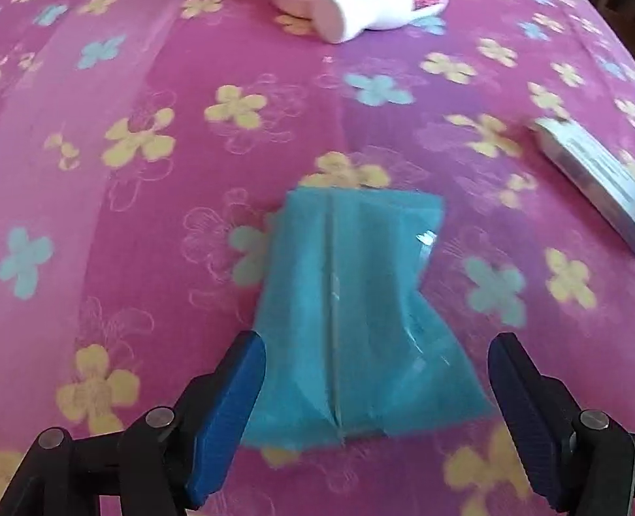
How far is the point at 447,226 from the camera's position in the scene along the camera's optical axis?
0.654ft

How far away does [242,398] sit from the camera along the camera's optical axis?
0.324 feet

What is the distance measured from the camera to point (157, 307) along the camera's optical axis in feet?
0.535

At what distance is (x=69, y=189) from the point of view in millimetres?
184

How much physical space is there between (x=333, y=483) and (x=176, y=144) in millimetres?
181

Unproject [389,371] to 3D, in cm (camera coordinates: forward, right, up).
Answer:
(13.6, 2.5, -4.0)

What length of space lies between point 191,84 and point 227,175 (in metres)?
0.079

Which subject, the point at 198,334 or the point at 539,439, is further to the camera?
the point at 198,334

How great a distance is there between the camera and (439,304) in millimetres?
179

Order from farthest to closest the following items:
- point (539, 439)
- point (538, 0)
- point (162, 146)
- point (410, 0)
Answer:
point (538, 0)
point (410, 0)
point (162, 146)
point (539, 439)

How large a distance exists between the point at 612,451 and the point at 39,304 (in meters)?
0.212

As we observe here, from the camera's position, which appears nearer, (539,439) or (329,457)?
(539,439)

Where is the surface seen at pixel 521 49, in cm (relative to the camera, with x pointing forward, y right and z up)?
(30.6, 18.5, 19.7)

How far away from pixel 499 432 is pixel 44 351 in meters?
0.204

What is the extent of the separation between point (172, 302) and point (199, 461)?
0.105 m

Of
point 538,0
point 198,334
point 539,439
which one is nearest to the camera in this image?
point 539,439

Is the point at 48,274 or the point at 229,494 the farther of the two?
the point at 48,274

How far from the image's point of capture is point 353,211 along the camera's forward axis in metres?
0.170

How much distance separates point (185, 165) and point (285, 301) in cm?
9.7

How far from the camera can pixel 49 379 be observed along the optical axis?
0.141 meters

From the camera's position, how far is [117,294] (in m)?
0.163

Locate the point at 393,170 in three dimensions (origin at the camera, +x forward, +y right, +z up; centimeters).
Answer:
(21.2, 4.1, 4.8)

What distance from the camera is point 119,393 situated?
0.474 feet
